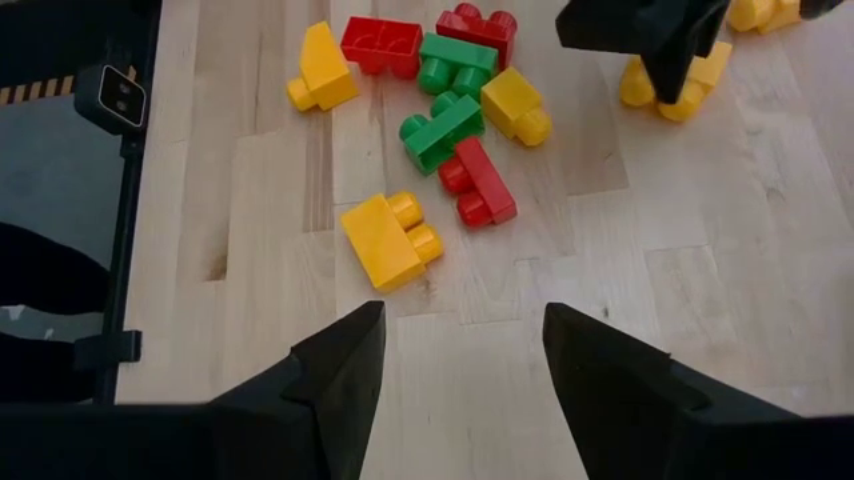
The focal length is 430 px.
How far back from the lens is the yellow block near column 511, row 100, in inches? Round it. 13 inches.
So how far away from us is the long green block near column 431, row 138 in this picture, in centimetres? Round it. The camera is 33 centimetres from the long green block near column 431, row 138.
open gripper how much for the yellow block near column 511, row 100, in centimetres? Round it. Just about 4 centimetres.
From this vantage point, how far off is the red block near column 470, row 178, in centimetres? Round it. 32 centimetres.
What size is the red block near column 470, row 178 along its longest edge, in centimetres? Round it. Probably 6 centimetres.
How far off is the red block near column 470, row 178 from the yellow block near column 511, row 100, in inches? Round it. Straight line: 3 inches.
